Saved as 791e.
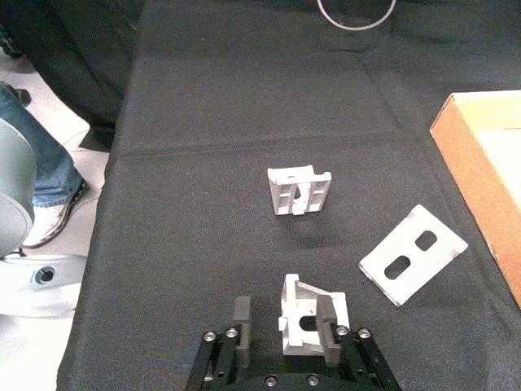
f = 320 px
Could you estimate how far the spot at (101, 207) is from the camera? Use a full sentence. The distance between the camera and the spot at (101, 207) comes out to 23.6 cm.
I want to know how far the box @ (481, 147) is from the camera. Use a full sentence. The distance between the lens and the box @ (481, 147) is 22.4 cm.
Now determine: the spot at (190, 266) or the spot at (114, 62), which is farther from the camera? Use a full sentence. Between the spot at (190, 266) and the spot at (114, 62), the greater distance from the camera belongs to the spot at (114, 62).
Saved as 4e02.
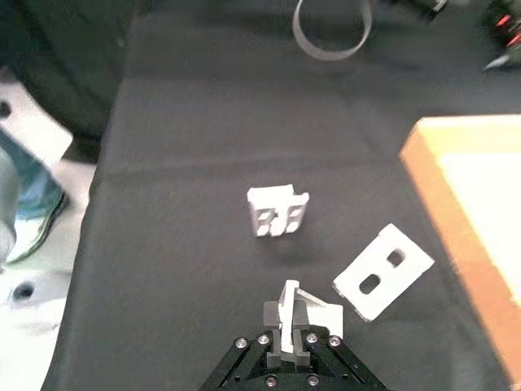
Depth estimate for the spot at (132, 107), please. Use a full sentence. Seen from the camera, the spot at (132, 107) lies at a depth of 31.3 cm.
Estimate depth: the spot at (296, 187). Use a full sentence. The distance between the lens and the spot at (296, 187) is 27.1 cm.
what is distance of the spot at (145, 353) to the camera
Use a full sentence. The distance between the camera and the spot at (145, 353) comes out to 19.4 cm.
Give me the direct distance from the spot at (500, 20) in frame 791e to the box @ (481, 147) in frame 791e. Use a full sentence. Going straight from the spot at (500, 20) in frame 791e to the box @ (481, 147) in frame 791e covers 29.3 cm.
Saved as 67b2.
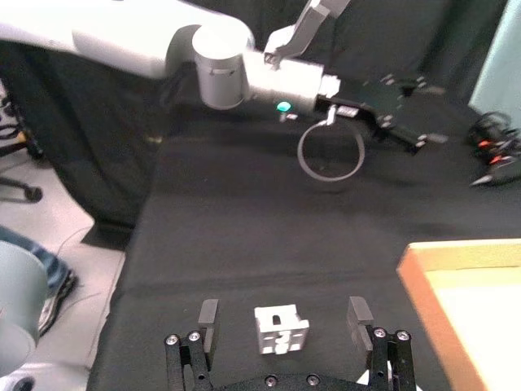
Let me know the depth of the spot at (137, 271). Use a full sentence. Seen from the camera, the spot at (137, 271) lies at a depth of 30.9 cm.
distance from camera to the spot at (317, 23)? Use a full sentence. The distance between the lens and the spot at (317, 23) is 28.9 cm.
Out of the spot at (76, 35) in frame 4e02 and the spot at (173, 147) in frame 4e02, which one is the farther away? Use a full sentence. Comparing the spot at (173, 147) in frame 4e02 and the spot at (76, 35) in frame 4e02, the more distant object is the spot at (76, 35) in frame 4e02.
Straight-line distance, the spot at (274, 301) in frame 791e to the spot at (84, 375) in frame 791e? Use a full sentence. Taking depth into account, the spot at (274, 301) in frame 791e and the spot at (84, 375) in frame 791e are 11.3 cm apart.
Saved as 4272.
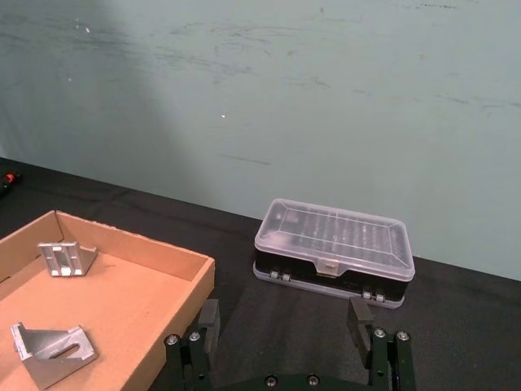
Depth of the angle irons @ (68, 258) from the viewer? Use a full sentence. Along the camera's viewing axis, the angle irons @ (68, 258) are 31.8 cm out.
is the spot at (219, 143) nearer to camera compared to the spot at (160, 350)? No
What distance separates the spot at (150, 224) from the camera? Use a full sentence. Relative to the camera, the spot at (150, 224) sits at a depth of 41.7 cm.
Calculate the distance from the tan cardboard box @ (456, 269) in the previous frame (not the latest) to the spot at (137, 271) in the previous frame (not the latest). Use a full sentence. A string stretched from the tan cardboard box @ (456, 269) in the previous frame (not the latest) to the spot at (137, 271) in the previous frame (not the latest) would measure 32.4 cm.
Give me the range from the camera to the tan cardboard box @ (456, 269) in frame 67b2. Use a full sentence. The estimated depth of the tan cardboard box @ (456, 269) in frame 67b2 from the camera is 33.2 cm.
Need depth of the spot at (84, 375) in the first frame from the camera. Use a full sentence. Looking through the camera, the spot at (84, 375) in the first frame is about 17.6 cm away.
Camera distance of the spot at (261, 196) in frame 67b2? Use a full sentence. The distance between the lens and the spot at (261, 196) in frame 67b2 is 39.8 cm.
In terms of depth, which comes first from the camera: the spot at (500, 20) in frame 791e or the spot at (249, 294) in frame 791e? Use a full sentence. Of the spot at (249, 294) in frame 791e and the spot at (500, 20) in frame 791e, the one nearer the lens is the spot at (249, 294) in frame 791e.
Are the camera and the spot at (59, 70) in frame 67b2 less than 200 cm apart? Yes
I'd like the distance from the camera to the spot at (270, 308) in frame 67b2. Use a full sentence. The picture puts the spot at (270, 308) in frame 67b2 at a depth of 28.0 cm.
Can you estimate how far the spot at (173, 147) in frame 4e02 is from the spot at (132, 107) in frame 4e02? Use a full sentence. The 3D distance between the spot at (132, 107) in frame 4e02 and the spot at (173, 147) in frame 4e02 comes to 6.9 cm.
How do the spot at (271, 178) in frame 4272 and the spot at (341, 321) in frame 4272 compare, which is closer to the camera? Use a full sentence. Of the spot at (271, 178) in frame 4272 and the spot at (341, 321) in frame 4272, the camera is closer to the spot at (341, 321) in frame 4272.
